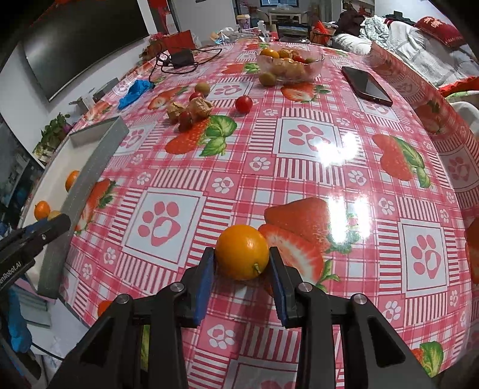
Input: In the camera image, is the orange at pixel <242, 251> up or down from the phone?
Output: Down
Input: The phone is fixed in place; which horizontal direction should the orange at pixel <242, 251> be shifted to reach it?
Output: Right
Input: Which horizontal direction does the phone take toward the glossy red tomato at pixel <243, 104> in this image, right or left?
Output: Left
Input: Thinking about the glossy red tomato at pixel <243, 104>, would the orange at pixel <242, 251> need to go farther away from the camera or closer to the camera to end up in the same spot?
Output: Farther
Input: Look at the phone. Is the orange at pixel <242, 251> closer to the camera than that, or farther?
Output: Closer
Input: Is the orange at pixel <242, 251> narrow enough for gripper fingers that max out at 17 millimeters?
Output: No
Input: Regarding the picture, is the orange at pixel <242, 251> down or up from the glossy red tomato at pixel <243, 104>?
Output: Down
